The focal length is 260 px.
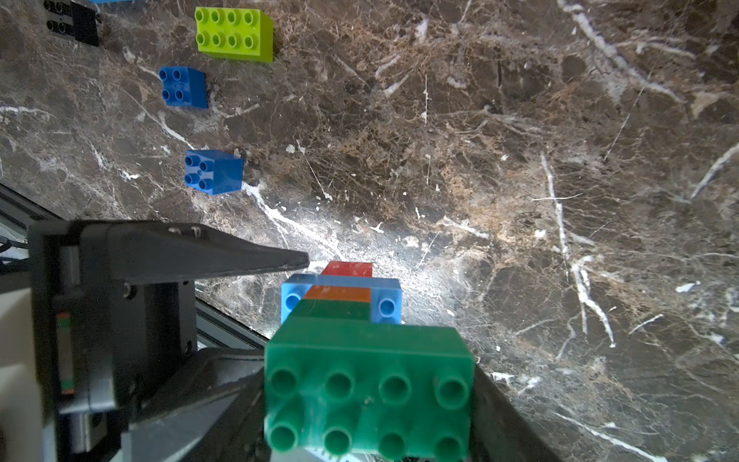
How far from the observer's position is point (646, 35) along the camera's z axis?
0.175 m

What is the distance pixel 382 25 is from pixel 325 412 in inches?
9.74

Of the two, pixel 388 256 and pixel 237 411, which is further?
pixel 388 256

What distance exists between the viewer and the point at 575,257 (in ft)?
0.721

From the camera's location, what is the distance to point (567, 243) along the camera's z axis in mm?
219

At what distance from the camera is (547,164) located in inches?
8.18

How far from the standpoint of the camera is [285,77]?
24.1 centimetres

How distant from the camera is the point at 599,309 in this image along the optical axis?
226 mm

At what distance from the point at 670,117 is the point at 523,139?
9.4 cm

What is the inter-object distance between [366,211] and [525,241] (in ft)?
0.474

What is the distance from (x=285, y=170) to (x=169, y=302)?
154mm

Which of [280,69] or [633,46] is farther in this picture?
[280,69]

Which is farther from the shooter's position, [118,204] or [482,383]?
[118,204]

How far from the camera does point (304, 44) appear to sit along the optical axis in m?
0.229

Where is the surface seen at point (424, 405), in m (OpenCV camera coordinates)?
(0.017, 0.049, 0.078)

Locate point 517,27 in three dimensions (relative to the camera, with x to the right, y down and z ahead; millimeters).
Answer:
(110, -139, 191)

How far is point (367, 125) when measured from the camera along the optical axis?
9.19 inches

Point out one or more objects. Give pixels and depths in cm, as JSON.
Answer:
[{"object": "topmost dark green oblong brick", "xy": [367, 359], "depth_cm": 7.9}]
